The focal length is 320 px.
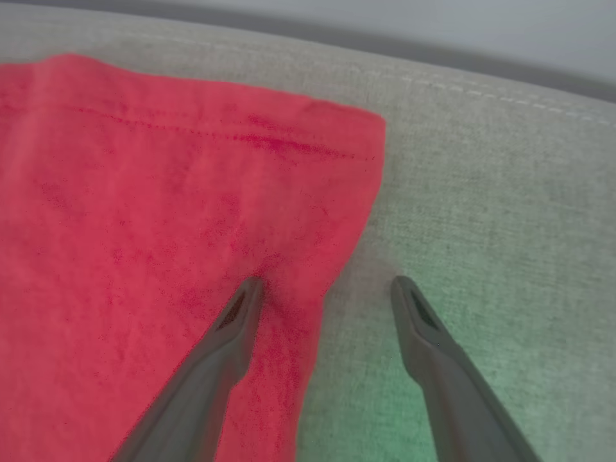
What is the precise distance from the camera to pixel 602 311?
11.8 centimetres

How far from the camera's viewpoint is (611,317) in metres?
0.118

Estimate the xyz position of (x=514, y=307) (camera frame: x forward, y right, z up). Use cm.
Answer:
(11.9, 8.1, -3.0)

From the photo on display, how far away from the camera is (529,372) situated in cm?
11.9

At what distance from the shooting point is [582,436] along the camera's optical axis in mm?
116

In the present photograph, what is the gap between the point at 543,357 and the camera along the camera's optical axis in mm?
120

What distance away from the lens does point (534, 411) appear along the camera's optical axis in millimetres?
118

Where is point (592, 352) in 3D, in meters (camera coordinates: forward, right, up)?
(0.119, 0.115, -0.049)

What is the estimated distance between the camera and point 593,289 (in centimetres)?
11.6

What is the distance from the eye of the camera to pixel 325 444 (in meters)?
0.119

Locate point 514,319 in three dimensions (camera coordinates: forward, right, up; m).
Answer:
(0.120, 0.081, -0.035)

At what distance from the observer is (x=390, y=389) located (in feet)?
0.390
